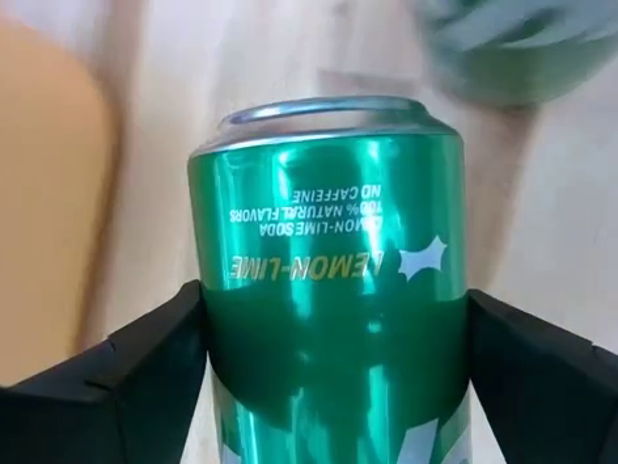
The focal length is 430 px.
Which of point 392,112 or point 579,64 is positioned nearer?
point 392,112

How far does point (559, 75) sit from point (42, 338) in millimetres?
238

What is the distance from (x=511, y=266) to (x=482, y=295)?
6.3cm

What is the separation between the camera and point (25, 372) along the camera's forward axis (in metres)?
0.189

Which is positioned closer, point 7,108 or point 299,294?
point 299,294

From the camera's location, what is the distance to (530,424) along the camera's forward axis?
0.258 feet

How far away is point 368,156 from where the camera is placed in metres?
0.075

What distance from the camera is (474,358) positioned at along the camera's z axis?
0.097m

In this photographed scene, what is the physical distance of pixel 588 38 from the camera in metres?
0.141

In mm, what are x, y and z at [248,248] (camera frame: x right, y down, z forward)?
(-12, 3, 81)

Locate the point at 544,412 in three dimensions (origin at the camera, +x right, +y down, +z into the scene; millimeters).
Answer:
(41, 32, 75)

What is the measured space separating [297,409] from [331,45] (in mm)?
140

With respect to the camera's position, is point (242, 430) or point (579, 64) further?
point (579, 64)

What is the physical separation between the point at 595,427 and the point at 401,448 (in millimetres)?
33

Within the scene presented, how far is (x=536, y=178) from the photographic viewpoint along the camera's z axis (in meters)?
0.151

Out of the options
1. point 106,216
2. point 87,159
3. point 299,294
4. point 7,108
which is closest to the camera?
point 299,294

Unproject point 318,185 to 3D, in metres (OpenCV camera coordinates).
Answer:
(0.002, -0.008, 0.075)

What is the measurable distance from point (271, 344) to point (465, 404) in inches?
1.87

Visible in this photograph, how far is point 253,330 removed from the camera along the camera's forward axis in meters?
0.082

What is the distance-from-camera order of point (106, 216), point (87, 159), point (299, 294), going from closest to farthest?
point (299, 294), point (87, 159), point (106, 216)

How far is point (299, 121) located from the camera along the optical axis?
0.082 m

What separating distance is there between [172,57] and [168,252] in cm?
9.1

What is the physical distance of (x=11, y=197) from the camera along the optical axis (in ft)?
0.501
